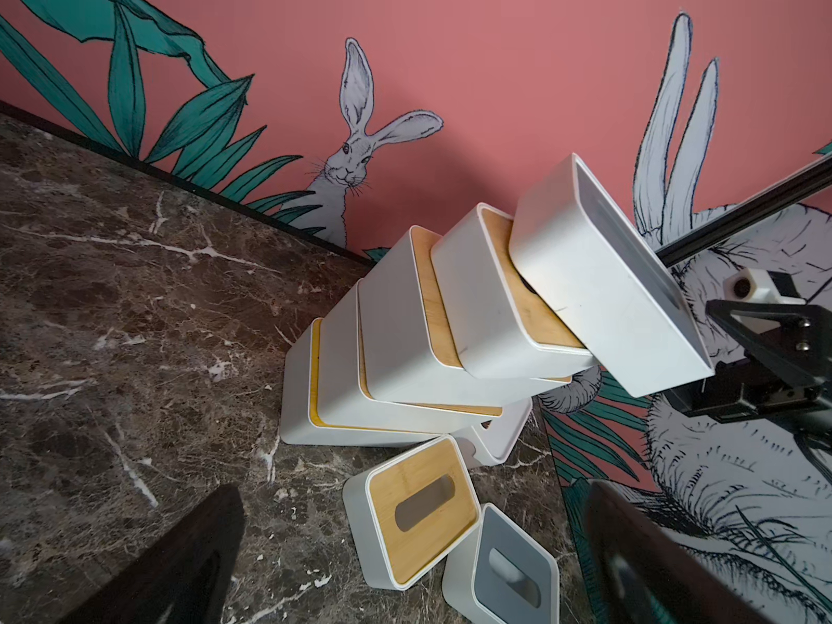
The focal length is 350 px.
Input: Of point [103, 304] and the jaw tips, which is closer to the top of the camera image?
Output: Point [103, 304].
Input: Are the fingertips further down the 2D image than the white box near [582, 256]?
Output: Yes.
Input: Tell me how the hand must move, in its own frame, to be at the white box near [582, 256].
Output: Right by 11.7 centimeters, up by 0.8 centimeters and forward by 16.1 centimeters.
